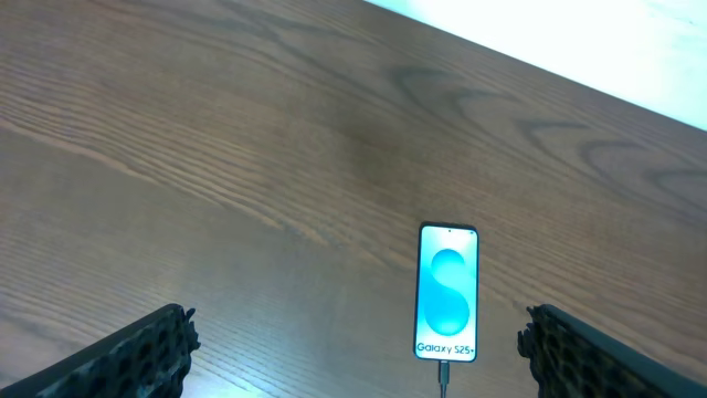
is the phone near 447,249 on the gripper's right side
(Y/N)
Y
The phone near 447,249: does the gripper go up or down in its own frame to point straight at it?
down
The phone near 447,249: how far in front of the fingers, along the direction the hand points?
about 11.9 inches
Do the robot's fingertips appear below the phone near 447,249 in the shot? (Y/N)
Y
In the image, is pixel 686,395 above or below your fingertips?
below
